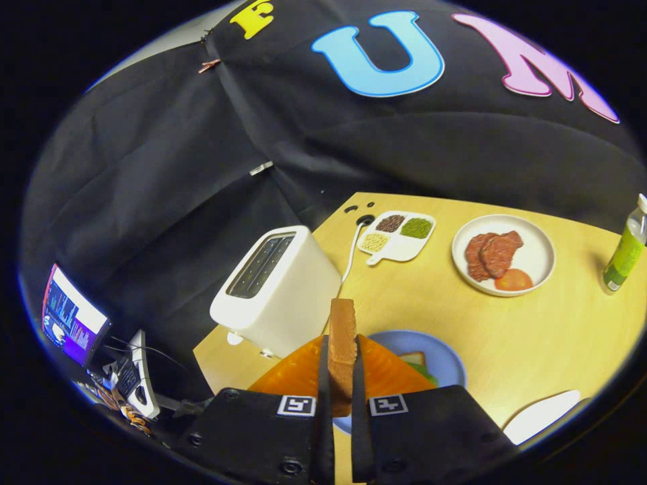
the blue plate @ 443,353 distance to camera: 22.5 cm
the bread slice @ 412,358 distance to camera: 24.0 cm
the orange mat @ 294,370 distance to camera: 8.9 cm
the white divided dish @ 397,236 distance to camera: 46.3 cm
the white toaster @ 274,289 distance to camera: 28.5 cm
the spot at 211,114 distance to camera: 70.4 cm
lens-to-spot at 485,131 distance: 32.0 cm
farther target (the spot at 295,325, the spot at 263,180): The spot at 263,180
